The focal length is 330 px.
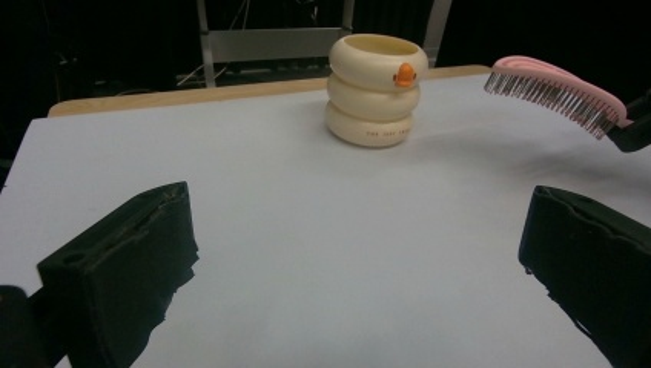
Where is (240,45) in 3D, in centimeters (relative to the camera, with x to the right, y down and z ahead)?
(-42.7, -69.9, 166.5)

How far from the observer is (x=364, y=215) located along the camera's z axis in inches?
10.98

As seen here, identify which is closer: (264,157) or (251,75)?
(264,157)

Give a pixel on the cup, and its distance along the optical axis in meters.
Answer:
(378,91), 0.327 meters

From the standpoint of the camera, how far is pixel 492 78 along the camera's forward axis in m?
0.300

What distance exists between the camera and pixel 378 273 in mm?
232

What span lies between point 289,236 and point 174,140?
0.184m

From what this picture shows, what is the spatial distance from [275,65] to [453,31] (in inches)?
47.10

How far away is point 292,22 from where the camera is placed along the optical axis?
1.896 metres

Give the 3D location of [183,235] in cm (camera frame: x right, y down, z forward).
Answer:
(-3.6, 1.3, 8.4)

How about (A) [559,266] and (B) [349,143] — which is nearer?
(A) [559,266]

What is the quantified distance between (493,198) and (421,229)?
0.093 metres

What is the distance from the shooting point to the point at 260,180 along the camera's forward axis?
30.5 centimetres

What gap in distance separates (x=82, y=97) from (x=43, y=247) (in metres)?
1.653

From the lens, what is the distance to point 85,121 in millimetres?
364

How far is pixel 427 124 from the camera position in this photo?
1.408 ft

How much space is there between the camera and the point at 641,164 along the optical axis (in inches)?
15.41

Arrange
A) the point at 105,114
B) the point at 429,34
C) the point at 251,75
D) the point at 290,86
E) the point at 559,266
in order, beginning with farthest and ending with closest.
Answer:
the point at 429,34 > the point at 251,75 > the point at 290,86 > the point at 105,114 > the point at 559,266
